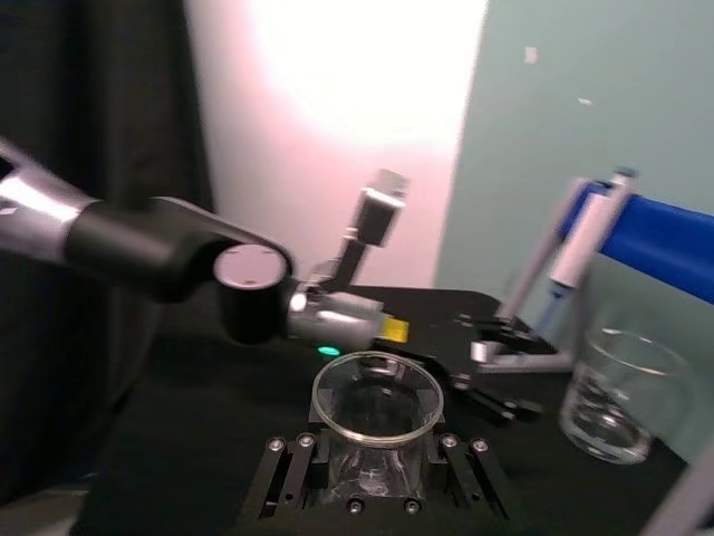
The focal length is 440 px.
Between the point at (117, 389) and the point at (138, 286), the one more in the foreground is the point at (138, 286).
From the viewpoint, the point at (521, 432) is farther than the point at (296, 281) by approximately 94 mm.
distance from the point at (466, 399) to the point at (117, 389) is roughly 705 mm
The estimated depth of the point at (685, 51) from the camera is 503 mm.
